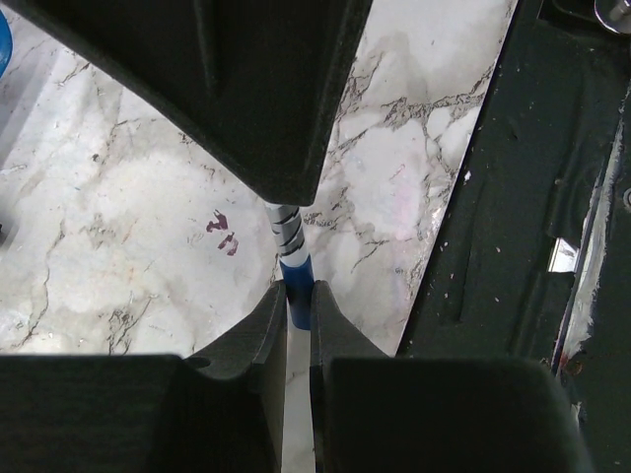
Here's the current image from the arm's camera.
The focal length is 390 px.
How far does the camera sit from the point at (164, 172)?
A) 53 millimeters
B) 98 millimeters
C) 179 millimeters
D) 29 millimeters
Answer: C
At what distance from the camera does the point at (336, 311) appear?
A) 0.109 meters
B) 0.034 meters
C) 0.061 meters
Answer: A
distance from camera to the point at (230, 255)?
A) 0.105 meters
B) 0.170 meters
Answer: B
